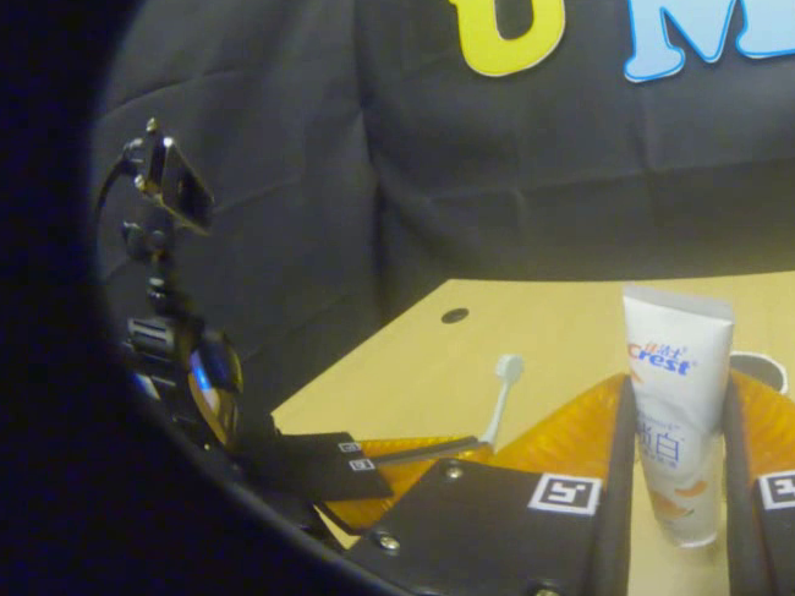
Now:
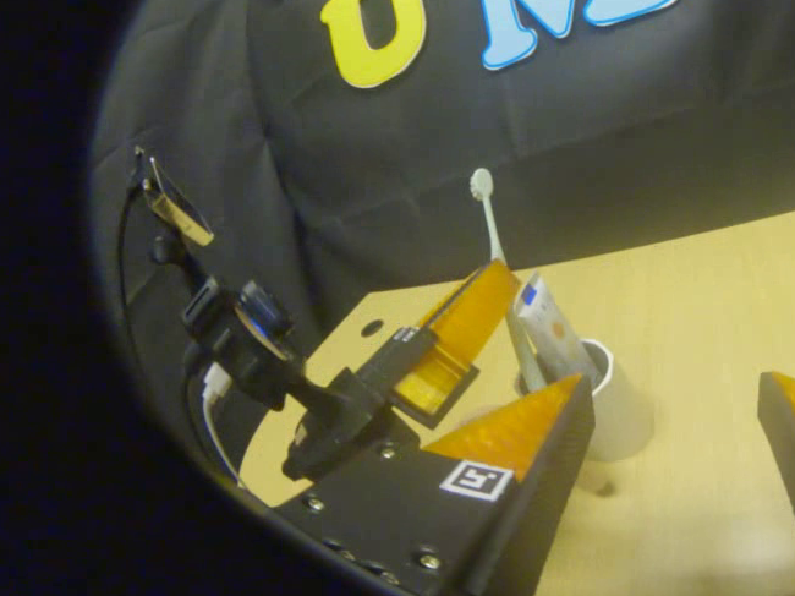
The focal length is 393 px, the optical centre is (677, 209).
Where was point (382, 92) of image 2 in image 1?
[507, 83]
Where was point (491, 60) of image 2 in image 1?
[633, 72]
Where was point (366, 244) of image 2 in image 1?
[455, 228]
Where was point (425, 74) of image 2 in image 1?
[557, 73]
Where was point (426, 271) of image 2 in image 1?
[522, 266]
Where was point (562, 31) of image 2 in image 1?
[712, 56]
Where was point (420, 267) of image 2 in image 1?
[515, 261]
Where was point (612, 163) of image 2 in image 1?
[742, 190]
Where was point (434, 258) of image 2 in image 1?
[534, 255]
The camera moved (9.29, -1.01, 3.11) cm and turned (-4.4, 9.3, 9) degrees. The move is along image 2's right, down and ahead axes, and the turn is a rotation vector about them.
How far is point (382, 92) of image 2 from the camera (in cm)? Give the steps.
Match in image 1: (507, 83)
Lens distortion: too large to triangulate
Estimated depth: about 57.8 cm
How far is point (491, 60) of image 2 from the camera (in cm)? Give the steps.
Match in image 1: (633, 72)
Lens distortion: too large to triangulate
Estimated depth: about 55.7 cm
